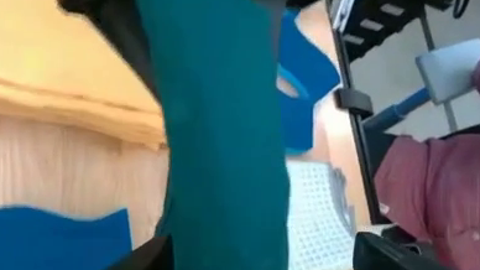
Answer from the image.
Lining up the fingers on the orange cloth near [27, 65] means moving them 0.153 meters left and 0.033 meters up.
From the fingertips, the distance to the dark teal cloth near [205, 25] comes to 0.059 meters.
